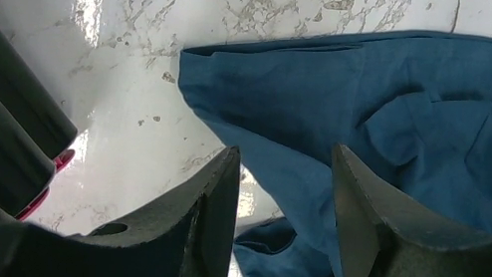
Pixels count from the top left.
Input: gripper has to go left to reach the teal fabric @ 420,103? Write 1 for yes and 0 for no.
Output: 0
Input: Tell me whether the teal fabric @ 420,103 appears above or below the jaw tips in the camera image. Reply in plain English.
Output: The teal fabric @ 420,103 appears above the jaw tips in the camera image.
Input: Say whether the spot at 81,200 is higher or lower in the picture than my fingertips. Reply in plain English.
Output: In the picture, the spot at 81,200 appears lower than the fingertips.
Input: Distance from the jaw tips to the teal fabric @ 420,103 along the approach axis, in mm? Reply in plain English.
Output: The teal fabric @ 420,103 lies ahead of the gripper tips, along the gripper axis, by 134 millimeters.
